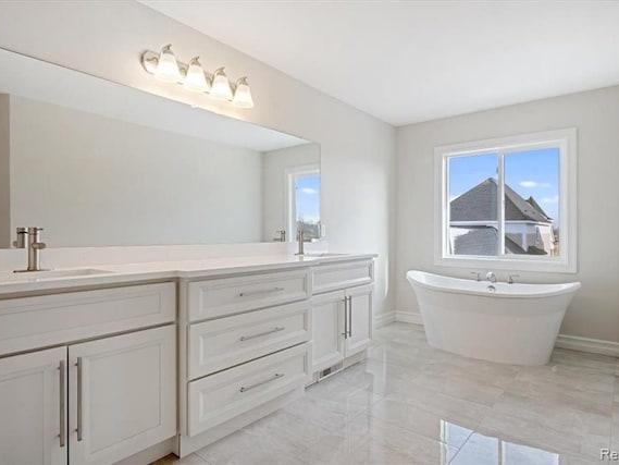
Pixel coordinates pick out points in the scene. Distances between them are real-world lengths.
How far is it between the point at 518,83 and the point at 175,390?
11.2 feet

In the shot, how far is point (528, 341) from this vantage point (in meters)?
3.00

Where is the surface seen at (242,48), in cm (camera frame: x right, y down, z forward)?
(-47, -128, 270)

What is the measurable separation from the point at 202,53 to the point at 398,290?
129 inches

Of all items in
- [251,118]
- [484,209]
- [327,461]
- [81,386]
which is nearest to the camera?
[81,386]

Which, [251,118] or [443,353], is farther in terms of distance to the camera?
[443,353]

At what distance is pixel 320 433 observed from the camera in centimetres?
203

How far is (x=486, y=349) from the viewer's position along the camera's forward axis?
3154mm

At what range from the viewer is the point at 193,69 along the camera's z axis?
237 centimetres

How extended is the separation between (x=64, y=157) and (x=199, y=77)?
90cm

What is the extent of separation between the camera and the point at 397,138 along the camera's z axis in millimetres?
4599

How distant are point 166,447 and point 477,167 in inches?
149

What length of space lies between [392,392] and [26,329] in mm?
2050

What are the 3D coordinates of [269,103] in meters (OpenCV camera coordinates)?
(-0.31, -0.98, 2.97)

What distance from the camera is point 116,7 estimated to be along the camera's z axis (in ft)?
6.87

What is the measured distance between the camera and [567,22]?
2.30 metres

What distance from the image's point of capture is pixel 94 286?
1.55 metres

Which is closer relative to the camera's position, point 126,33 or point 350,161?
point 126,33

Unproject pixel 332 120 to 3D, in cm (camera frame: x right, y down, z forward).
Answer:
(22, -105, 362)

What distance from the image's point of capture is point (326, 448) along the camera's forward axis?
6.21ft

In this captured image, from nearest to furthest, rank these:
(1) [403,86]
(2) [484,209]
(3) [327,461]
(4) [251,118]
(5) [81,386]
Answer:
(5) [81,386] < (3) [327,461] < (4) [251,118] < (1) [403,86] < (2) [484,209]

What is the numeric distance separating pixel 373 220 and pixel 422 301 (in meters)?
1.08

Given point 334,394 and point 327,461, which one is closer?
point 327,461
